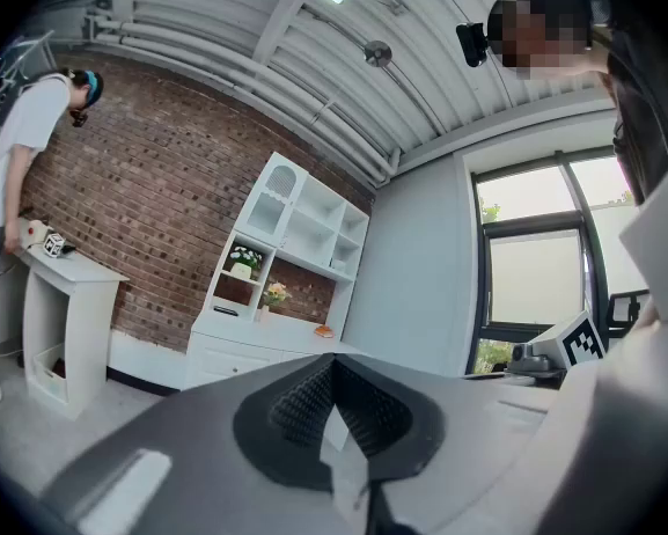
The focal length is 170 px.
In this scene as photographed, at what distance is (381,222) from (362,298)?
35.59 inches

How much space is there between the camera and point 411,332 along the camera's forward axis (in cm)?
124.0

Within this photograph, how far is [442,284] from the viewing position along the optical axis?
3.904 ft

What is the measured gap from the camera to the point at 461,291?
1067 millimetres

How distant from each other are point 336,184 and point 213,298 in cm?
164.1

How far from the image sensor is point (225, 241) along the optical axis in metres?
1.181

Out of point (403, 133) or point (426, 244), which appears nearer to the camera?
point (426, 244)

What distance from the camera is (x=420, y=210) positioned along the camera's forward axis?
5.217 feet

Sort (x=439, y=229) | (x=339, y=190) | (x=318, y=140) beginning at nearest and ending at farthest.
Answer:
(x=439, y=229)
(x=318, y=140)
(x=339, y=190)

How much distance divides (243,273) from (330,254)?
0.651 metres

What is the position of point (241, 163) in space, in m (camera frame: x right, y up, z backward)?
(-0.781, 0.877, -1.254)

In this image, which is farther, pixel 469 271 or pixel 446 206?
pixel 446 206

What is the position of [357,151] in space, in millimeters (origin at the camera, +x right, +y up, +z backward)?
(255, 1294, -1727)

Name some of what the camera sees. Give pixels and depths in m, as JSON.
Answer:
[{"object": "drawers", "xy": [225, 358], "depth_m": 0.591}]

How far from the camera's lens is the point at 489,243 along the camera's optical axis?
123.5 centimetres

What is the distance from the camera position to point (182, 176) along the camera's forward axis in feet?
3.194

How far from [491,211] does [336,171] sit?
168.1cm

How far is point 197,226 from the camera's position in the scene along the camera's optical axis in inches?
41.75
